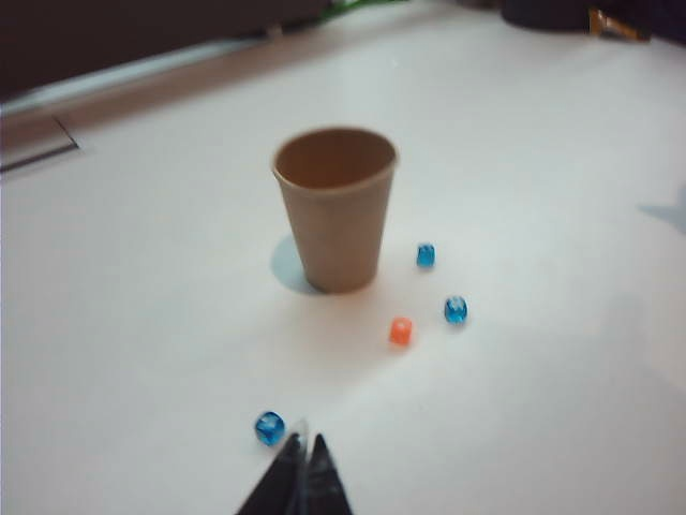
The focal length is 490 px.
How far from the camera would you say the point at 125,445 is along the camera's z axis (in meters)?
0.252

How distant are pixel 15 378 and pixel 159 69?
47.7 cm

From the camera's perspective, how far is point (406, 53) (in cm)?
65.6

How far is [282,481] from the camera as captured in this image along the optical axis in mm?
81

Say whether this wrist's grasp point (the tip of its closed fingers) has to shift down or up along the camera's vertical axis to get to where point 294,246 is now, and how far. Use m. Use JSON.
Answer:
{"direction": "up", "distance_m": 0.047}

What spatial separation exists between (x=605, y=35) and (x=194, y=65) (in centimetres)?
56.4

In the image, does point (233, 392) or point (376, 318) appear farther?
point (376, 318)

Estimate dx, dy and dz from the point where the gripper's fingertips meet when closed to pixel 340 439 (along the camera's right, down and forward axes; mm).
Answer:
(3, 55, 156)

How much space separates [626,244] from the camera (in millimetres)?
355

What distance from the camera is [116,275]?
34.8cm

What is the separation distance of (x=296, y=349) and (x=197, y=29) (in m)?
0.500

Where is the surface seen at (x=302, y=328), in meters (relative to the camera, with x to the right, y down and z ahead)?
(-0.031, 0.044, 0.306)

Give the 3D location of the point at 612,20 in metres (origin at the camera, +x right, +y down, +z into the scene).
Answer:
(0.357, -0.326, 0.669)

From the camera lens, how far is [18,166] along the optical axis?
18.32 inches

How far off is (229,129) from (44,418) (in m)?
0.333

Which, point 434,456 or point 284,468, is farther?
point 434,456

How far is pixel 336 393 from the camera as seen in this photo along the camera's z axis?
0.271m

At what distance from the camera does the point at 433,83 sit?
58.1 centimetres

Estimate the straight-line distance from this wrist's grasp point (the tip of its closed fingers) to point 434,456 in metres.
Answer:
0.167

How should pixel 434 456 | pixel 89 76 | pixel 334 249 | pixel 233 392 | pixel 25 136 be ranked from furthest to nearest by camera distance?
pixel 89 76 → pixel 25 136 → pixel 334 249 → pixel 233 392 → pixel 434 456

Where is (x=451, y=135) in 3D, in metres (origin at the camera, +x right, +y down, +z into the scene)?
(0.100, -0.123, 0.487)

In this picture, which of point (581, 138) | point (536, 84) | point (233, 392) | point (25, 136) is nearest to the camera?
point (233, 392)

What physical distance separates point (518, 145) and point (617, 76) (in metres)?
0.218

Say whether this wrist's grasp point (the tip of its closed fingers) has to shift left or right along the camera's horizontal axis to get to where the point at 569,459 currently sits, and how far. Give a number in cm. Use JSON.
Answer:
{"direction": "right", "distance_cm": 11.5}

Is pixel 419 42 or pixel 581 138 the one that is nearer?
pixel 581 138

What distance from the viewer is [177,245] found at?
0.371 meters

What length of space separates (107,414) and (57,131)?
1.239 ft
